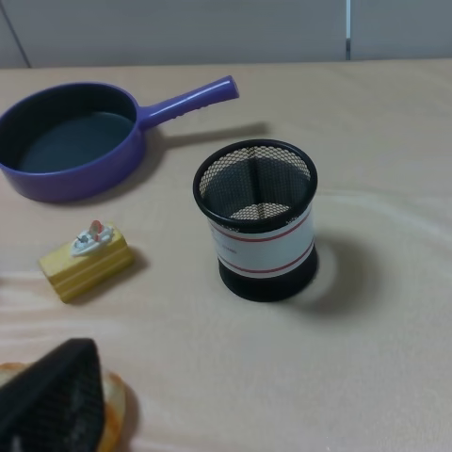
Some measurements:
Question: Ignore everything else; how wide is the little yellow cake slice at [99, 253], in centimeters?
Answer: Somewhere near 3.9 centimetres.

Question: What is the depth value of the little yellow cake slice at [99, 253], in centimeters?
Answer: Depth: 46.1 centimetres.

